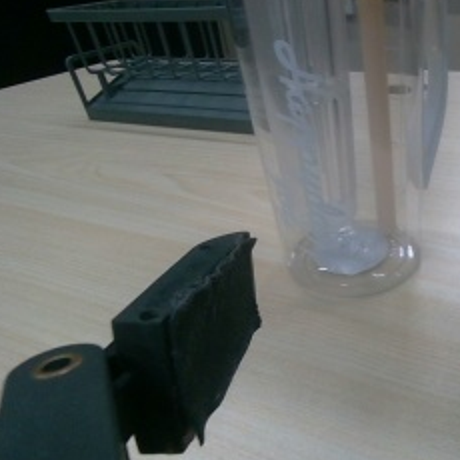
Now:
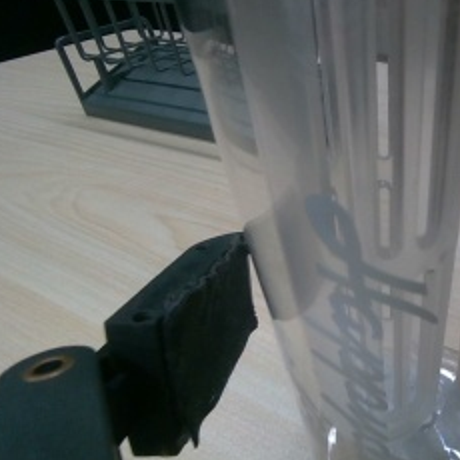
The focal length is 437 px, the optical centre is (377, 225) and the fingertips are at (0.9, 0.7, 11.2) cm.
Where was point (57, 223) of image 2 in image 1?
[85, 183]
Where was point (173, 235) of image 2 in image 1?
[178, 183]
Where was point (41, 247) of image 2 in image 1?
[77, 196]
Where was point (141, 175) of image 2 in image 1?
[145, 152]
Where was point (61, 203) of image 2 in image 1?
[84, 172]
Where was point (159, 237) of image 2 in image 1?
[168, 185]
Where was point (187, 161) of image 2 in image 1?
[181, 142]
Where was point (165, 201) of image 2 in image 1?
[168, 165]
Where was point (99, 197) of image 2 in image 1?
[114, 167]
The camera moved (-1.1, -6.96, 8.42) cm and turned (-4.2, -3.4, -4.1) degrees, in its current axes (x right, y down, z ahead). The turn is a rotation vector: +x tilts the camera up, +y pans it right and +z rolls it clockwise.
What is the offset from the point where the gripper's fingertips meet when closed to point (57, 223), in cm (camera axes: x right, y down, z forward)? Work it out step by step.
Match in image 1: (85, 183)
Lens distortion: small
Without the rotation = (85, 183) rotated by (4.2, 3.4, 4.1) degrees = (123, 133)
Shift in y = 133 - 223 = -90 px
Pixels from centre = 133 - 225 = -92 px
Depth = (focal length * move down - pixels from centre * move ahead) / shift = (437 * (-6.96) - (-92) * 8.42) / (-90) = (-3041.52 - (-774.64)) / (-90) = -2266.88 / (-90) = 25.2 cm
Right of the camera: about -18.7 cm
Down from the camera: about -0.2 cm
Offset = (right, down, depth) - fingertips = (-18.7, -0.2, 25.2) - (0.9, 0.7, 11.2) = (-19.6, -0.9, 14.0) cm
If I closed now, would that point be between the fingertips? no
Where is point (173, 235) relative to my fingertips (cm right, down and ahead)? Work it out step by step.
Match in image 1: (178, 183)
Lens distortion: small
Without the rotation = (178, 183) rotated by (4.2, 3.4, 4.1) degrees = (211, 139)
Shift in y = 139 - 235 = -96 px
Pixels from centre = 139 - 225 = -86 px
Depth = (focal length * move down - pixels from centre * move ahead) / shift = (437 * (-6.96) - (-86) * 8.42) / (-96) = (-3041.52 - (-724.12)) / (-96) = -2317.4 / (-96) = 24.1 cm
Right of the camera = (x - centre x) * depth / focal length = (173 - 377) * 24.1 / 437 = -11.3 cm
Down from the camera = (y - centre y) * depth / focal length = (235 - 225) * 24.1 / 437 = 0.6 cm
Offset = (right, down, depth) - fingertips = (-11.3, 0.6, 24.1) - (0.9, 0.7, 11.2) = (-12.2, -0.1, 12.9) cm
If I closed now, would that point be between the fingertips? no
